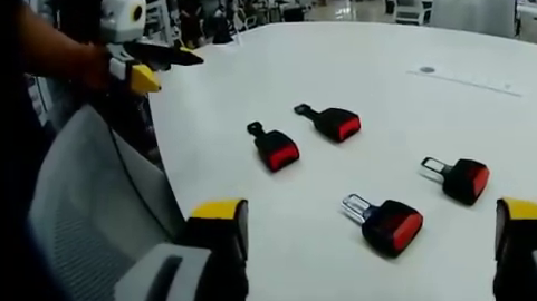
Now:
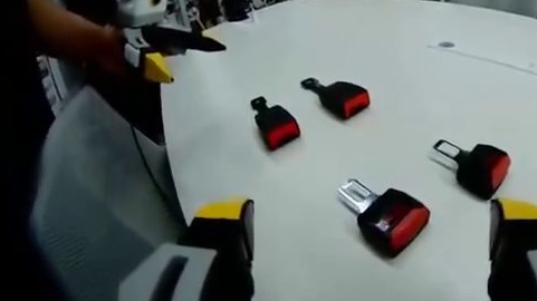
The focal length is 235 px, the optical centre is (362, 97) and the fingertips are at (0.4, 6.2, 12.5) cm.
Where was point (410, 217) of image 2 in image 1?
[407, 223]
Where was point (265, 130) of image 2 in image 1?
[265, 154]
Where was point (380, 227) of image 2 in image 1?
[382, 231]
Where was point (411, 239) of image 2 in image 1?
[409, 241]
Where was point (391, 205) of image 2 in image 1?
[390, 214]
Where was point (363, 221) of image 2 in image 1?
[366, 228]
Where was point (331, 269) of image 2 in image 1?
[340, 271]
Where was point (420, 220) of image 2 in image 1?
[415, 225]
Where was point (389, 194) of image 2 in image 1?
[387, 205]
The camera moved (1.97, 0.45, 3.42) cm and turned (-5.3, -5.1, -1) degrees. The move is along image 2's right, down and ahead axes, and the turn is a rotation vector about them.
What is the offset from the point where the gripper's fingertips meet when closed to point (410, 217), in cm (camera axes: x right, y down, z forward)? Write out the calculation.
Match in image 1: (407, 223)
Lens distortion: too large to triangulate
Estimated depth ≈ 16.8 cm
Right of the camera ≈ 3.8 cm
Down from the camera ≈ 9.7 cm
Offset = (right, down, depth) - fingertips = (3.8, 9.7, 16.8) - (0.4, 6.2, 12.5) = (3.4, 3.5, 4.3) cm
If I closed now, would that point be between the fingertips? no
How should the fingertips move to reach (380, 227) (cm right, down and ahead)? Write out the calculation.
Match in image 1: (382, 231)
Lens distortion: too large to triangulate
Estimated depth ≈ 16.5 cm
Right of the camera ≈ 1.4 cm
Down from the camera ≈ 10.3 cm
Offset = (right, down, depth) - fingertips = (1.4, 10.3, 16.5) - (0.4, 6.2, 12.5) = (1.0, 4.1, 4.0) cm
If I closed now, would that point be between the fingertips? no
